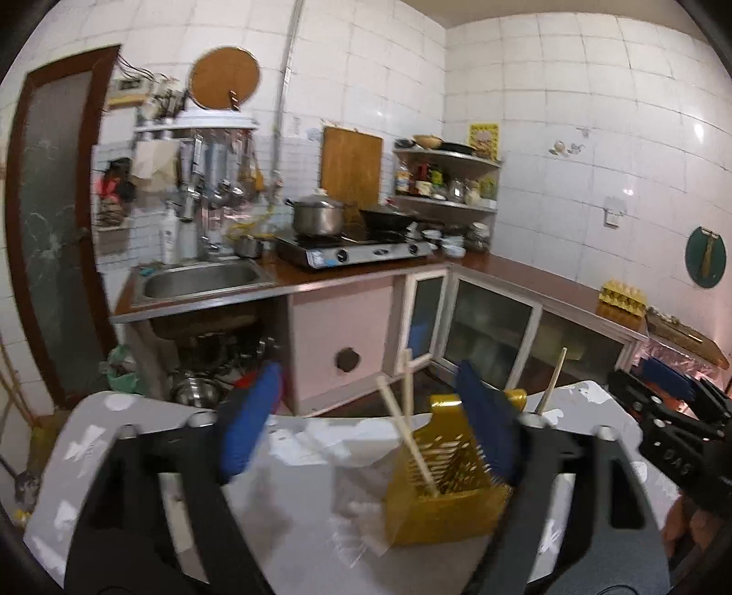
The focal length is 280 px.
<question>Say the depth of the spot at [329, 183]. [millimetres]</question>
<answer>1502 mm.</answer>
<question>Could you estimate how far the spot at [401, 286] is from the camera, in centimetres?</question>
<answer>133.8 cm.</answer>
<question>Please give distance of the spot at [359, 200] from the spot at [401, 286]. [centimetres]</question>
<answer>65.2 cm.</answer>
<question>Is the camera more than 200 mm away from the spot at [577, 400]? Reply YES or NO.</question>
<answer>YES.</answer>
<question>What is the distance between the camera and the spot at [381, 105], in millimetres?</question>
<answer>1546 mm.</answer>
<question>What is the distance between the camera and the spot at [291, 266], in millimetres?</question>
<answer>1143 mm.</answer>
